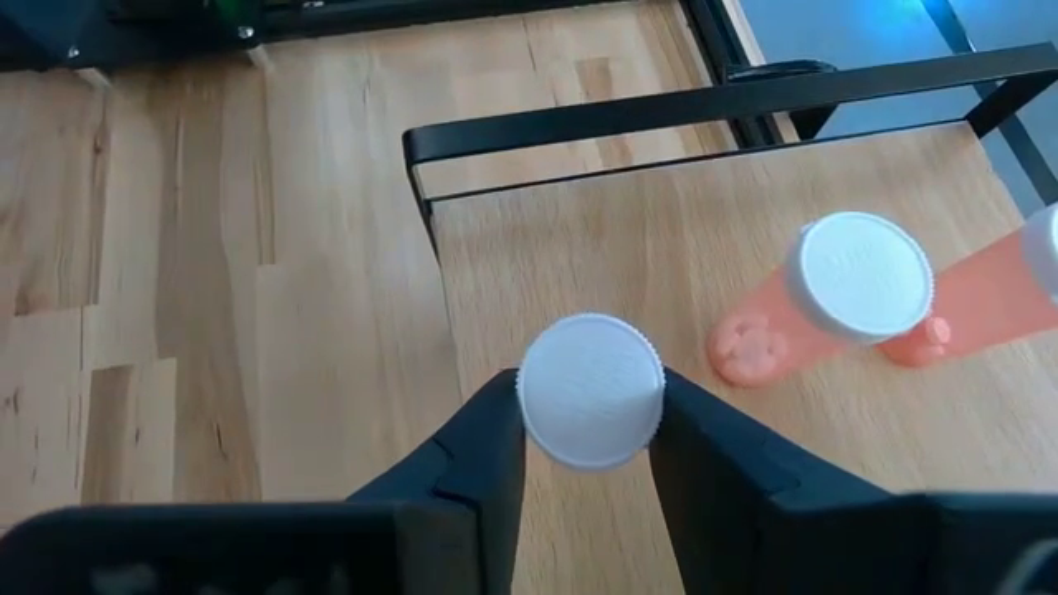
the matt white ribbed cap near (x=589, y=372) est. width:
25 millimeters
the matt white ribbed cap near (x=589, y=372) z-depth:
93 millimeters
